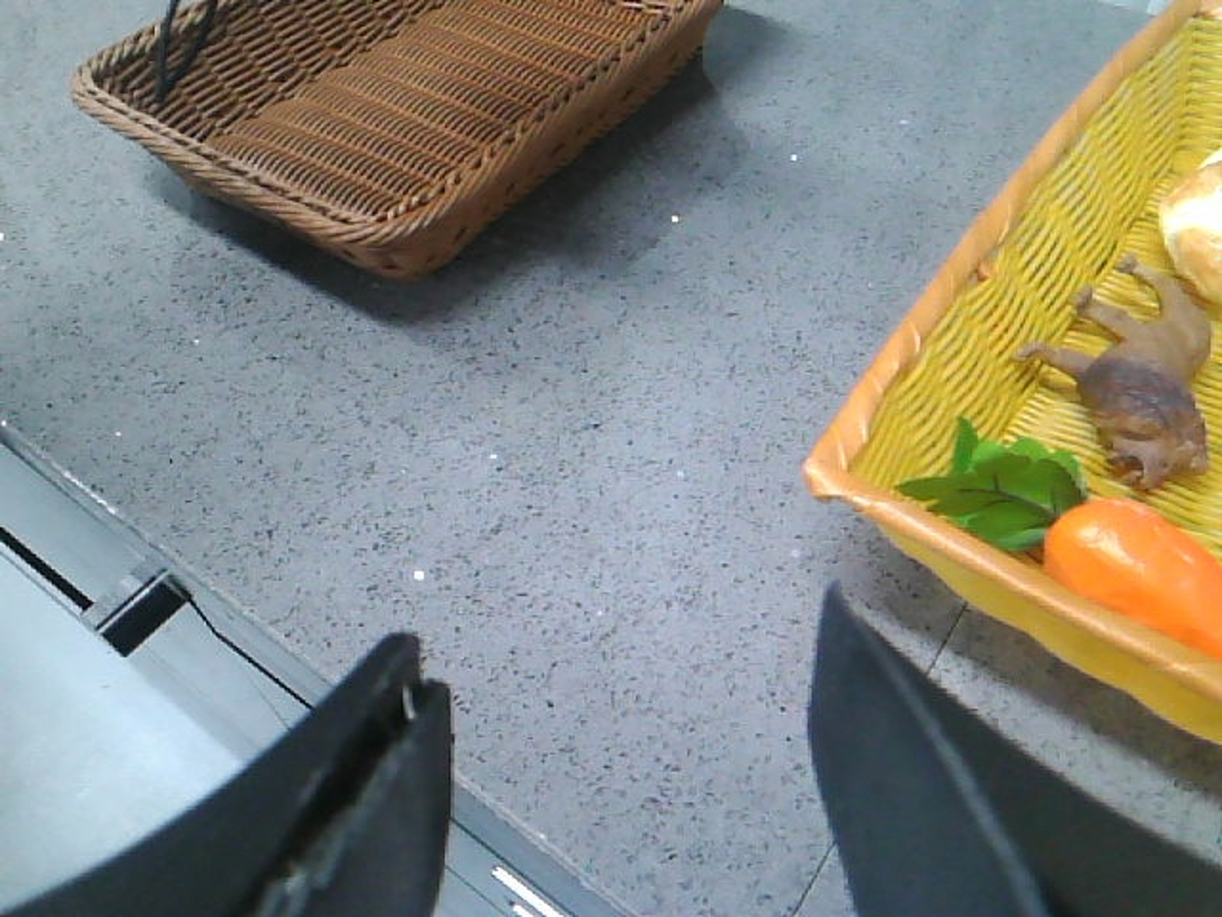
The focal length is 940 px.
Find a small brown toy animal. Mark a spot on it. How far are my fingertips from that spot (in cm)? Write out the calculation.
Where the fingertips would meet: pixel (629, 694), depth: about 11.7 cm
Small brown toy animal: pixel (1135, 390), depth: about 35.6 cm
Forward = object depth - fingertip depth = 35.6 - 11.7 = 23.9 cm
Right of the fingertips: about 19.6 cm
Down from the fingertips: about -4.9 cm
Straight-line distance = sqrt(forward^2 + right^2 + down^2) = sqrt(23.9^2 + 19.6^2 + (-4.9)^2) = 31.3 cm
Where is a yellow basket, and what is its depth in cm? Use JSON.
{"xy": [1079, 205], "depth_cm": 42.9}
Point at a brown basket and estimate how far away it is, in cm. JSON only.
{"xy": [375, 125], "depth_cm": 54.5}
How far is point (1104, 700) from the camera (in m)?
0.324
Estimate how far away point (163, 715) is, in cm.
120.4
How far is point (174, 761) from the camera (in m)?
1.163
